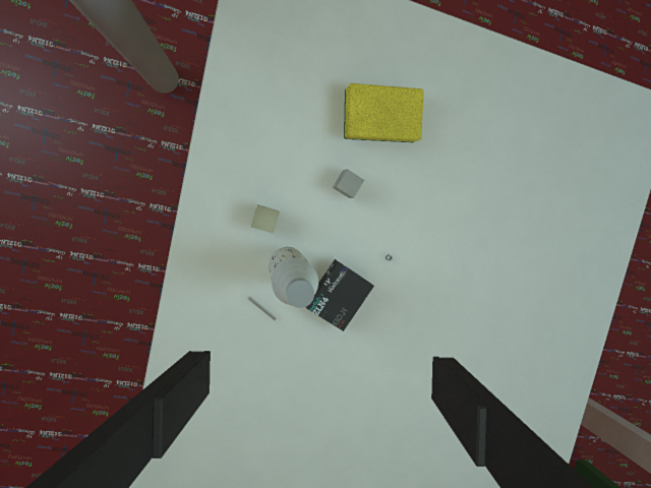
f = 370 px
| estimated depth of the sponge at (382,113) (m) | 0.530 |
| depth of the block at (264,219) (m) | 0.514 |
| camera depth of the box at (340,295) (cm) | 55.3 |
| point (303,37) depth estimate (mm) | 525 |
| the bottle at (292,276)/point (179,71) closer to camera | bottle at (292,276) |
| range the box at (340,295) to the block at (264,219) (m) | 0.160 |
